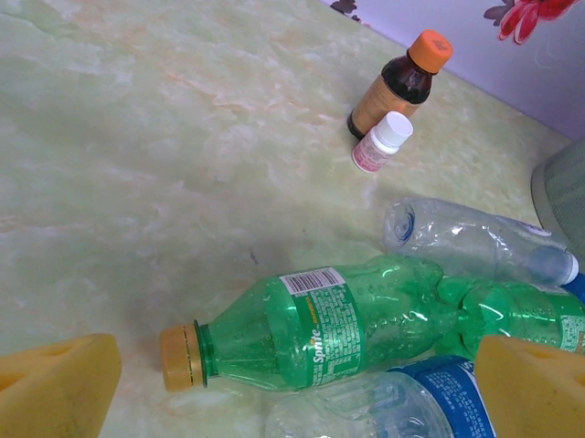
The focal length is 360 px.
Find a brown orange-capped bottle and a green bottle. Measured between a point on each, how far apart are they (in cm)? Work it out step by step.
Brown orange-capped bottle: at (400, 87), depth ≈ 27.9 cm
Green bottle: at (305, 328), depth ≈ 16.6 cm
Offset in the image plane ≈ 17.3 cm
Depth offset = 27.9 - 16.6 = 11.3 cm
Distance = √(offset in the image plane² + depth offset²) = √(17.3² + 11.3²) = 20.7 cm
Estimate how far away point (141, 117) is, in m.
0.25
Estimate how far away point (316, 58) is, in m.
0.36
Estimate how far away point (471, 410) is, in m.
0.17
